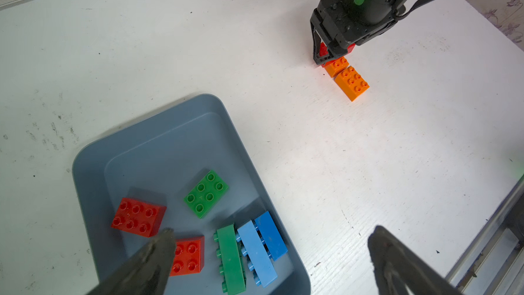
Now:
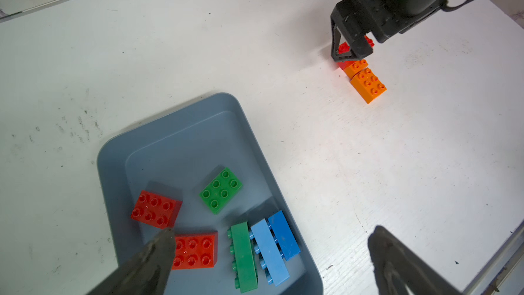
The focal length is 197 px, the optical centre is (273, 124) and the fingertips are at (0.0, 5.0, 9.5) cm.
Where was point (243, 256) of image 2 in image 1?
[230, 259]
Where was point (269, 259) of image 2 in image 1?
[257, 260]
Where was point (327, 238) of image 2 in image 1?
[314, 236]
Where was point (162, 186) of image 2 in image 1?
[145, 192]
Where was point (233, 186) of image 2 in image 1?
[219, 188]
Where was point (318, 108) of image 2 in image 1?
[303, 106]
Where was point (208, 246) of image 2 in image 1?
[194, 251]
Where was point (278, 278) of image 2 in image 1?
[266, 279]
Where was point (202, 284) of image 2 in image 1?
[189, 290]
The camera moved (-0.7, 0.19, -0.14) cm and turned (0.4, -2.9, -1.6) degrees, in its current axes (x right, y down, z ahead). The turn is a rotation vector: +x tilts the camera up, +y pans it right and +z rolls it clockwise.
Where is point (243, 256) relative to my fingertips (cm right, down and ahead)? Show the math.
Match in image 1: (230, 259)
Lens distortion: small
Without the rotation = (230, 259) rotated by (-0.4, 2.9, 1.6) degrees = (236, 259)
Shift in x = 236 − 243 = -7 px, too small to triangulate
Depth ≈ 22.0 cm
Right of the camera ≈ -3.4 cm
Down from the camera ≈ 13.7 cm
From the fingertips = (right, down, depth) − fingertips = (-3.4, 13.7, 22.0) − (0.0, 5.0, 9.5) = (-3.4, 8.7, 12.5) cm
Between the fingers? no
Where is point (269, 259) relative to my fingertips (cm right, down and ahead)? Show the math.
Match in image 1: (257, 260)
Lens distortion: small
Without the rotation = (257, 260) rotated by (-0.4, 2.9, 1.6) degrees = (263, 261)
Shift in x = 263 − 269 = -6 px, too small to triangulate
Depth ≈ 22.2 cm
Right of the camera ≈ -0.5 cm
Down from the camera ≈ 14.2 cm
From the fingertips = (right, down, depth) − fingertips = (-0.5, 14.2, 22.2) − (0.0, 5.0, 9.5) = (-0.5, 9.2, 12.7) cm
Between the fingers? no
